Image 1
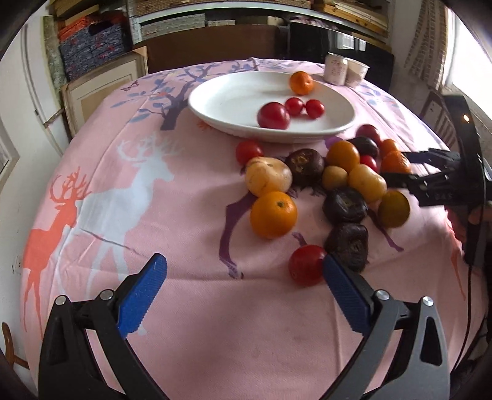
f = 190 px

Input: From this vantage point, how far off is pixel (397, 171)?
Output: 16.6 cm
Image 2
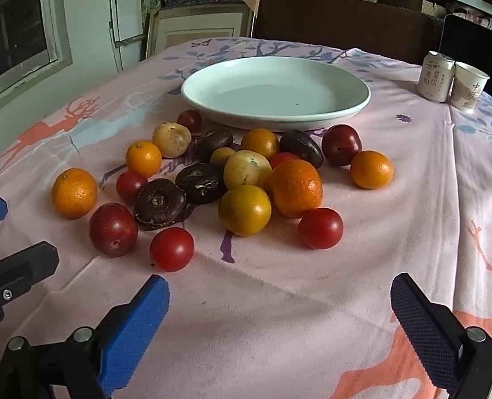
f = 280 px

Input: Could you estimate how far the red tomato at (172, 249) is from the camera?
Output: 17.3 cm
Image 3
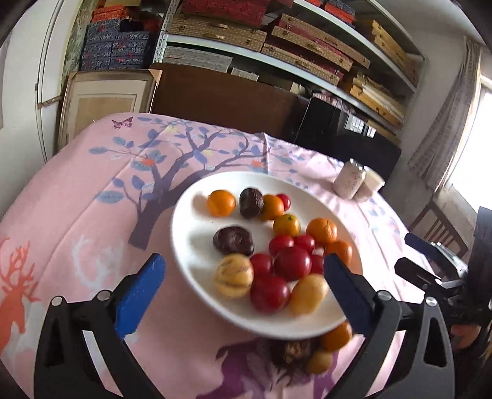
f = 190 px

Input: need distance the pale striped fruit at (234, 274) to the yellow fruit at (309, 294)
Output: 7.4 cm
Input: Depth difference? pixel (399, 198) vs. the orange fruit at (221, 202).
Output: 102.1 cm
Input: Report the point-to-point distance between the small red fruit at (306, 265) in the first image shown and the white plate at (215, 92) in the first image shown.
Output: 30.2 cm
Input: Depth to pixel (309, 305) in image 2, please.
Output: 15.8 cm
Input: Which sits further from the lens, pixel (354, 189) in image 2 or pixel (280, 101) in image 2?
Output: Pixel (280, 101) in image 2
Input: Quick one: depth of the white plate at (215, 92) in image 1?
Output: 28.8 cm
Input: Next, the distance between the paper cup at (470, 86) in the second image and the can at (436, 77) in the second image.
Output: 6.8 cm
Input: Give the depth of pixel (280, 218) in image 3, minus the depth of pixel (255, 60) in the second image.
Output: -19.3 cm
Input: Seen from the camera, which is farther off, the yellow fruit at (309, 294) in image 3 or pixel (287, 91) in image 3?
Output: Pixel (287, 91) in image 3
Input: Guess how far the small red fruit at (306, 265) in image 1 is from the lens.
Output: 11.3 cm
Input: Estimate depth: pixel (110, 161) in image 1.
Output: 20.0 cm
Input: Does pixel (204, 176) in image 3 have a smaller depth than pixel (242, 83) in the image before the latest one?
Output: Yes
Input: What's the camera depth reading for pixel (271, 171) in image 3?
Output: 41.7 cm
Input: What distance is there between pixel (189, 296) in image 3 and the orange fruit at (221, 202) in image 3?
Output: 11.9 cm
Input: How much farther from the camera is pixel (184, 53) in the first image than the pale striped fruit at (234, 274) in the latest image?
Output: 66.7 cm
